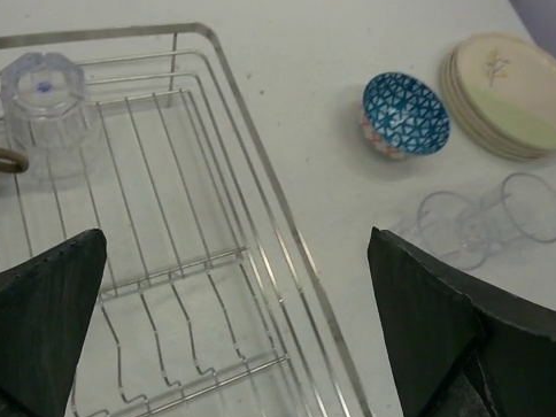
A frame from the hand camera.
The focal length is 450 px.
Pick the farther one: the plates at (x=509, y=92) or pixel (x=124, y=79). the plates at (x=509, y=92)
What is the direct line distance between the bowl at (x=406, y=115) and the plates at (x=509, y=92)? Report lengths in centimeters. ~17.7 centimeters
What distance is the bowl at (x=406, y=115) from the camera at? Report lengths in centimeters. ~58.4 centimeters
If I'm looking through this camera, how far away is pixel (x=306, y=156)? Report lengths in centimeters. ~54.0 centimeters
